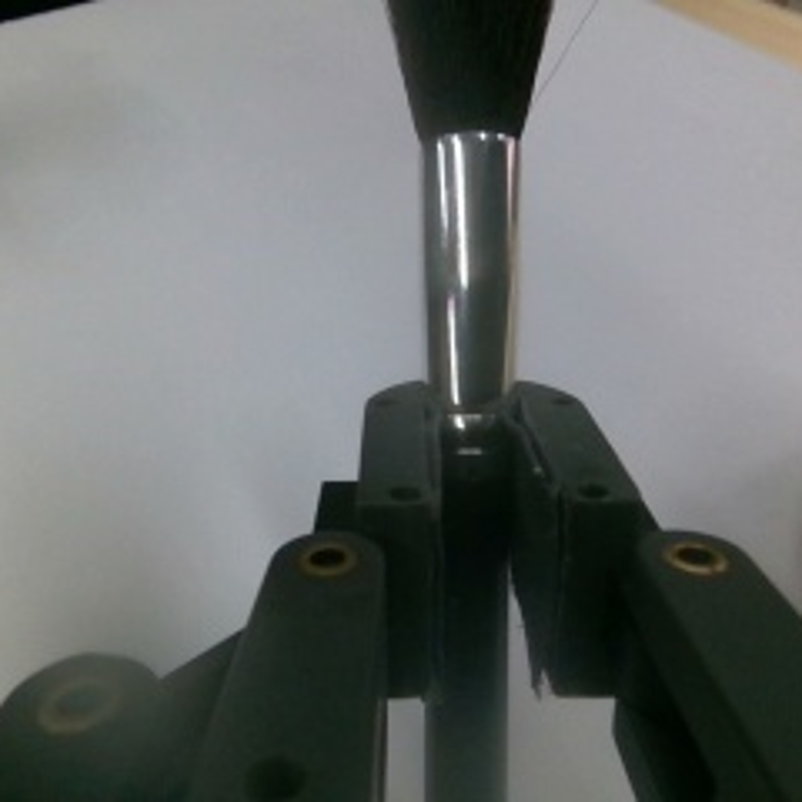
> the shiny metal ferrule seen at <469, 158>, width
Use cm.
1.0cm
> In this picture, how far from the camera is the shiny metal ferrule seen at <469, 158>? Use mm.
81mm
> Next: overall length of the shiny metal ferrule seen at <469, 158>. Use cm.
3.3cm
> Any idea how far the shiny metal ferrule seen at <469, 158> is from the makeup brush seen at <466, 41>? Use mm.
13mm
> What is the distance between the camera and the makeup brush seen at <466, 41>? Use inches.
3.2in
